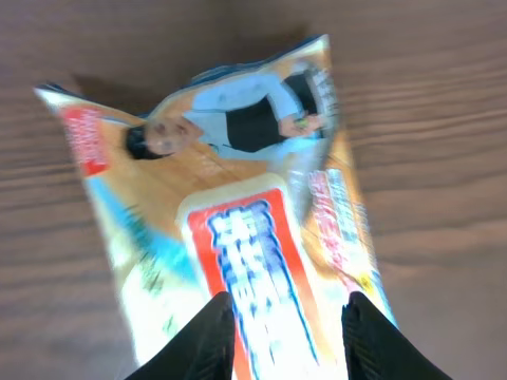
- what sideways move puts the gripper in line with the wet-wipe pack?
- 25 mm to the left.
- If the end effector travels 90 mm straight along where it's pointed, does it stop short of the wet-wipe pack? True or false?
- False.
